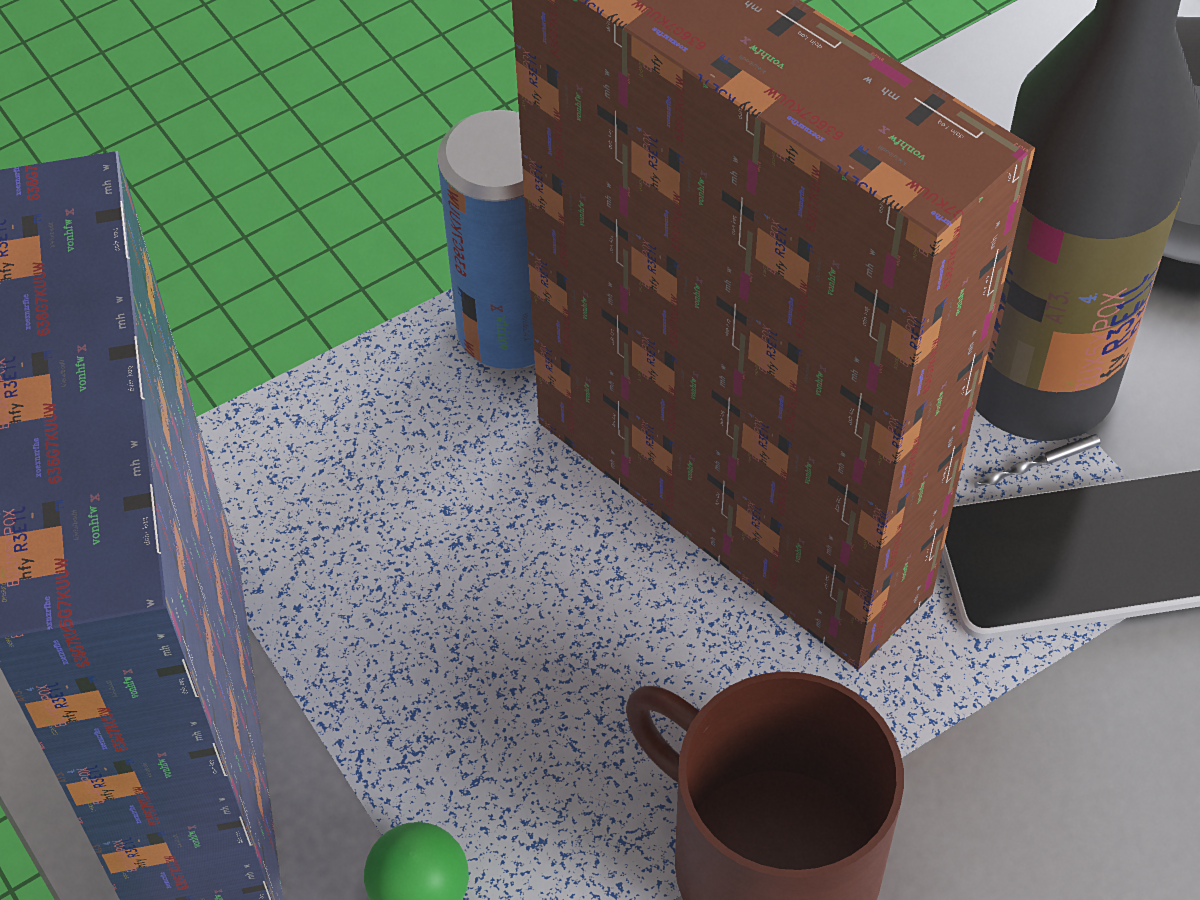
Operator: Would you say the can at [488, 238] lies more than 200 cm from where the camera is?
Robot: no
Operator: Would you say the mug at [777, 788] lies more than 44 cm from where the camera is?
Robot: yes
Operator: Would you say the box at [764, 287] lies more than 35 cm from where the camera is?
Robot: yes
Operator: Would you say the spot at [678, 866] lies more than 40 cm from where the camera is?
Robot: yes
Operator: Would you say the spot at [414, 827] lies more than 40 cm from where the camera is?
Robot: yes
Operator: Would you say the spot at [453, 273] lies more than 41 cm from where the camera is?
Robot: yes
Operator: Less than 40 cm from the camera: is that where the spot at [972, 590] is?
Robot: no
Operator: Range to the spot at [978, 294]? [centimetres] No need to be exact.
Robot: 77 cm
